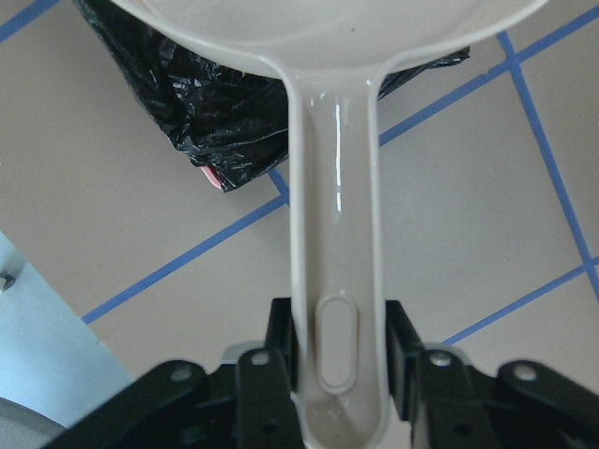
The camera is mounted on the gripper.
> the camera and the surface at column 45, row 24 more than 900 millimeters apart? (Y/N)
N.
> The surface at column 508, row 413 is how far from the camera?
About 10.0 centimeters.
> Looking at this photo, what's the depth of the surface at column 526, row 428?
About 9.8 centimeters.
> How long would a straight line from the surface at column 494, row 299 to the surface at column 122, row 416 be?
About 44.8 centimeters.
